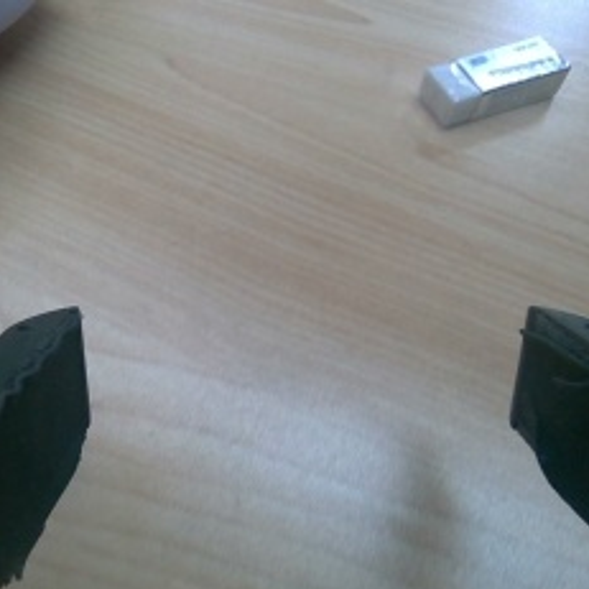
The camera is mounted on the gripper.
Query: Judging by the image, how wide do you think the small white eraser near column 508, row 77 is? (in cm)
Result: approximately 1.9 centimetres
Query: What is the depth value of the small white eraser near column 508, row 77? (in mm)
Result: approximately 170 millimetres
